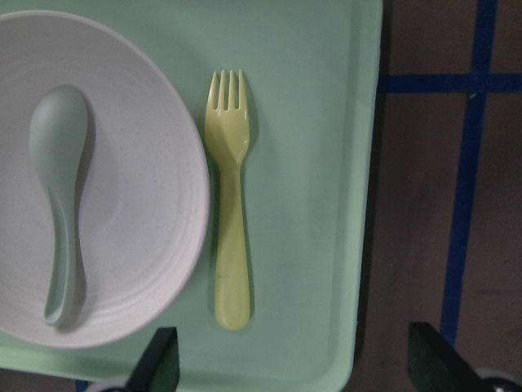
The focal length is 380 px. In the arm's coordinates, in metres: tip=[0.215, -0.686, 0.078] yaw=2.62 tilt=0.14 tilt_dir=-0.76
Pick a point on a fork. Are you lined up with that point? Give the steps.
Fork: pixel (227, 128)
Spot straight below the gripper: (299, 283)
Error right in the picture ≈ -0.039 m
Error up in the picture ≈ 0.093 m
Picture right, in the arm's axes = (cos(yaw), sin(yaw)) = (cos(2.62), sin(2.62)) = (-0.867, 0.498)
Picture up, in the arm's axes = (-sin(yaw), cos(yaw)) = (-0.498, -0.867)
Move = error right · picture right + error up · picture up = -0.039 · (-0.867, 0.498) + 0.093 · (-0.498, -0.867) = (-0.013, -0.100) m
Target = tip + move = (0.215, -0.686) + (-0.013, -0.100) = (0.202, -0.786) m
Length of the move = √((-0.013)² + (-0.100)²) = 0.101 m
Lined up (within 0.02 m)? 0.101 ≥ 0.02, so no
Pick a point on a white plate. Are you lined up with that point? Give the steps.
White plate: pixel (143, 212)
Spot straight below the gripper: (299, 283)
Error right in the picture ≈ -0.095 m
Error up in the picture ≈ 0.045 m
Picture right, in the arm's axes = (cos(yaw), sin(yaw)) = (cos(2.62), sin(2.62)) = (-0.867, 0.498)
Picture up, in the arm's axes = (-sin(yaw), cos(yaw)) = (-0.498, -0.867)
Move = error right · picture right + error up · picture up = -0.095 · (-0.867, 0.498) + 0.045 · (-0.498, -0.867) = (0.060, -0.086) m
Target = tip + move = (0.215, -0.686) + (0.060, -0.086) = (0.275, -0.772) m
Length of the move = √(0.060² + (-0.086)²) = 0.105 m
Lined up (within 0.02 m)? 0.105 ≥ 0.02, so no
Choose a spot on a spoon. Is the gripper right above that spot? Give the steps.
Spoon: pixel (59, 122)
Spot straight below the gripper: (299, 283)
Error right in the picture ≈ -0.136 m
Error up in the picture ≈ 0.100 m
Picture right, in the arm's axes = (cos(yaw), sin(yaw)) = (cos(2.62), sin(2.62)) = (-0.867, 0.498)
Picture up, in the arm's axes = (-sin(yaw), cos(yaw)) = (-0.498, -0.867)
Move = error right · picture right + error up · picture up = -0.136 · (-0.867, 0.498) + 0.100 · (-0.498, -0.867) = (0.068, -0.154) m
Target = tip + move = (0.215, -0.686) + (0.068, -0.154) = (0.283, -0.840) m
Length of the move = √(0.068² + (-0.154)²) = 0.168 m
Lined up (within 0.02 m)? 0.168 ≥ 0.02, so no
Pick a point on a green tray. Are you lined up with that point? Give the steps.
Green tray: pixel (307, 53)
Spot straight below the gripper: (299, 283)
Error right in the picture ≈ 0.007 m
Error up in the picture ≈ 0.133 m
Picture right, in the arm's axes = (cos(yaw), sin(yaw)) = (cos(2.62), sin(2.62)) = (-0.867, 0.498)
Picture up, in the arm's axes = (-sin(yaw), cos(yaw)) = (-0.498, -0.867)
Move = error right · picture right + error up · picture up = 0.007 · (-0.867, 0.498) + 0.133 · (-0.498, -0.867) = (-0.072, -0.112) m
Target = tip + move = (0.215, -0.686) + (-0.072, -0.112) = (0.143, -0.798) m
Length of the move = √((-0.072)² + (-0.112)²) = 0.133 m
Lined up (within 0.02 m)? 0.133 ≥ 0.02, so no
